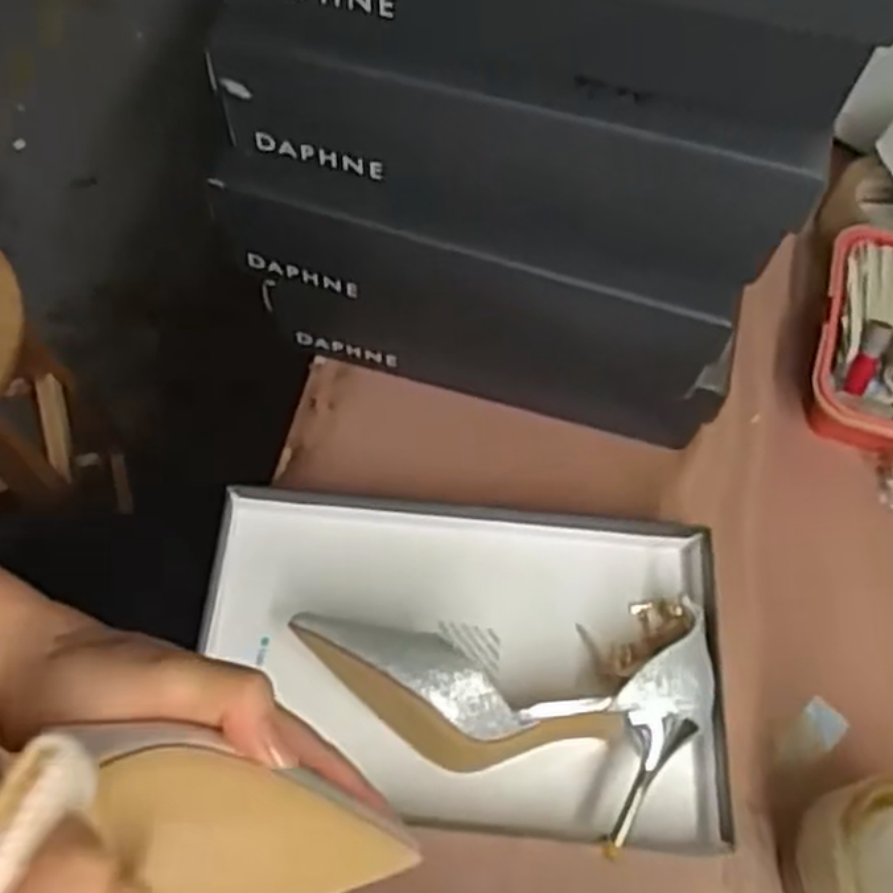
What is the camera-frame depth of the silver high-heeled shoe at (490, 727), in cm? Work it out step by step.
Edges: (290, 628), (704, 621)
Physical span parallel to the image plane ~ 23.1 cm
Span in pixels = sqrt((704 - 290)**2 + (628 - 621)**2) = 414 px
Focal length ~ 970 px
Depth = focal length * physical span / span in pixels = 970 * 23.1 / 414 = 54.1 cm
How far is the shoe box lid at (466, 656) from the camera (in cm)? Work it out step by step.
Edges: (200, 646), (719, 696)
Physical span parallel to the image plane ~ 31.1 cm
Span in pixels = sqrt((719 - 200)**2 + (696 - 646)**2) = 521 px
Depth = focal length * physical span / span in pixels = 970 * 31.1 / 521 = 57.9 cm
